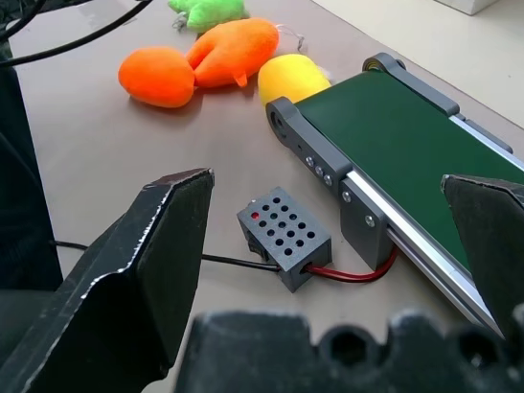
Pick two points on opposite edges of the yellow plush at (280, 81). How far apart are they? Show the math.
Real size ≈ 6.5 cm
Edges: (257, 88), (321, 69)
Size in pixels = √((321 − 257)² + (88 − 69)²) = 67 px
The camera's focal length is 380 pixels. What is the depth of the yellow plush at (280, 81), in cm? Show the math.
Distance = focal length × real size ÷ size in pixels = 380 × 6.5 ÷ 67 = 36.9 cm
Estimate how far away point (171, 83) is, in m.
0.37
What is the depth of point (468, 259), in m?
0.09
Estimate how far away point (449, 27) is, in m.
0.48
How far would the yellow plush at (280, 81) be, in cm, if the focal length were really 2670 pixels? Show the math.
Distance = focal length × real size ÷ size in pixels = 2670 × 6.5 ÷ 67 = 259.0 cm
